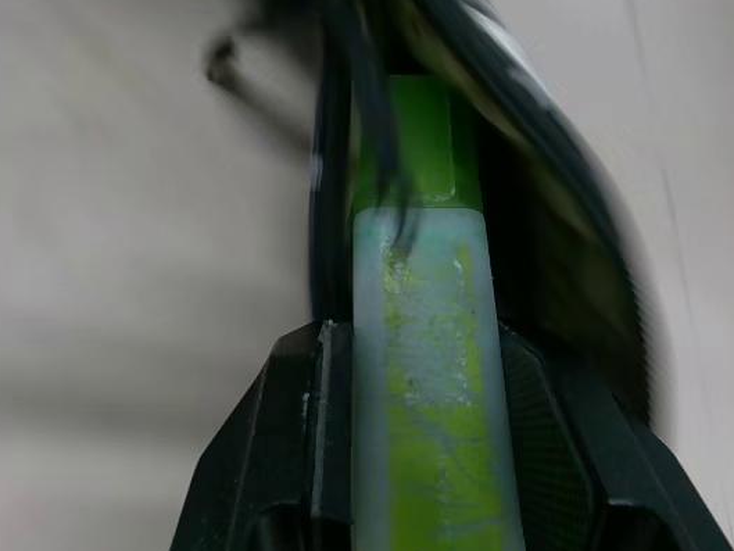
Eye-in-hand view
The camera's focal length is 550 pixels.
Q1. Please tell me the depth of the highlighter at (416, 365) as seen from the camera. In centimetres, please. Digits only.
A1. 8.1

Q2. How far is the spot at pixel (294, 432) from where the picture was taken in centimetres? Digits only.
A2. 6.6

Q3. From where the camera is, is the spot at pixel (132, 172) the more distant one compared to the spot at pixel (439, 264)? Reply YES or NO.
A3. YES

